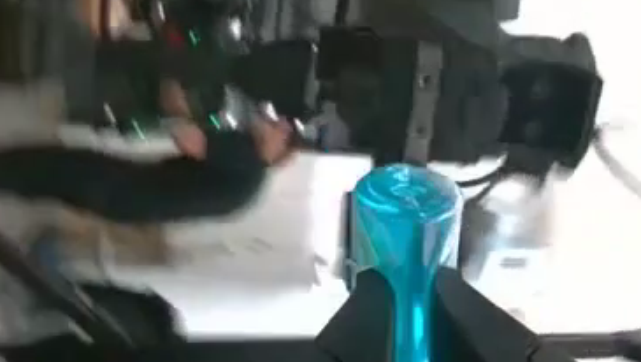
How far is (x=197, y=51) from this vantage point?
2.009 ft

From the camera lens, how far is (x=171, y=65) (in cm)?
60.7

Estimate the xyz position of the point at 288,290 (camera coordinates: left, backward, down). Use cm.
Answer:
(25.5, -474.8, 91.4)

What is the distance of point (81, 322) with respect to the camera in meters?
0.677

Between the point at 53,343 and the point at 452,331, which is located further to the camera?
the point at 53,343

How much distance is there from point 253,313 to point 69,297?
4.043m

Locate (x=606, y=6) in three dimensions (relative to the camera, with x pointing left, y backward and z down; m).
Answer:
(-1.303, -2.507, -0.796)

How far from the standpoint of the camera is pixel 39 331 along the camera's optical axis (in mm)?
697

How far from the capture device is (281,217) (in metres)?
5.025

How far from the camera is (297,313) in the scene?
4664mm

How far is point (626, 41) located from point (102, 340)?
250.4 cm

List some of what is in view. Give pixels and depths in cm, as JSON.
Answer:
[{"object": "tube", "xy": [404, 294], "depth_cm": 9.6}]

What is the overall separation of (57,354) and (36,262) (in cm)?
12.2

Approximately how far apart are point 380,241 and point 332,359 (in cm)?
3.3

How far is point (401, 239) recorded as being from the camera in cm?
9.8

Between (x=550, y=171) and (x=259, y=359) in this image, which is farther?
(x=259, y=359)

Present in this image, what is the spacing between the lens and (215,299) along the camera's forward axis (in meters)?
4.583

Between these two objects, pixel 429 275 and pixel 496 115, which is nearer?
pixel 429 275
